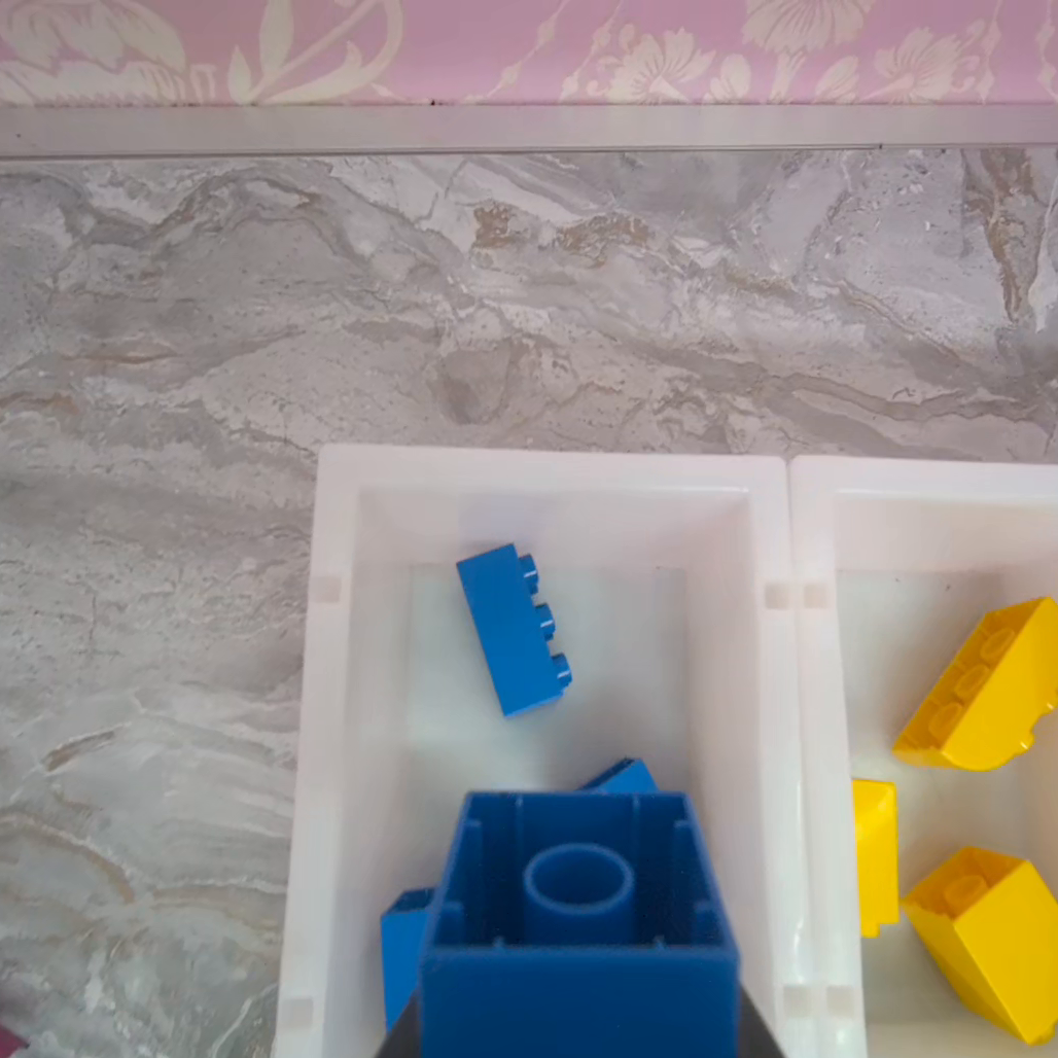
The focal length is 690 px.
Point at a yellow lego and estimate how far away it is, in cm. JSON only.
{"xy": [984, 911], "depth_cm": 20.9}
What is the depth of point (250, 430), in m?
0.254
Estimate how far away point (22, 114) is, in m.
0.277
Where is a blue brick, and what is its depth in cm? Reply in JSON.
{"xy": [400, 911], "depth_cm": 18.6}
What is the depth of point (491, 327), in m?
0.268
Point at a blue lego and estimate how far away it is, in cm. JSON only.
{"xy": [497, 576], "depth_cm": 21.6}
